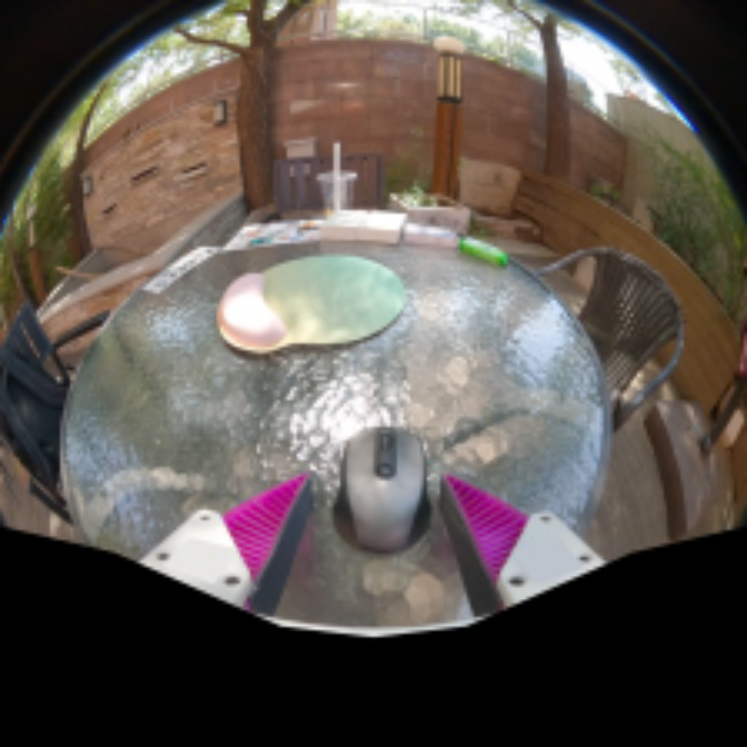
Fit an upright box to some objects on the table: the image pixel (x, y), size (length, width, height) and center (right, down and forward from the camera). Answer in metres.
1. gray computer mouse: [385, 498]; [0.081, 0.062, 0.036]; [0.009, 0.074, 0.177] m

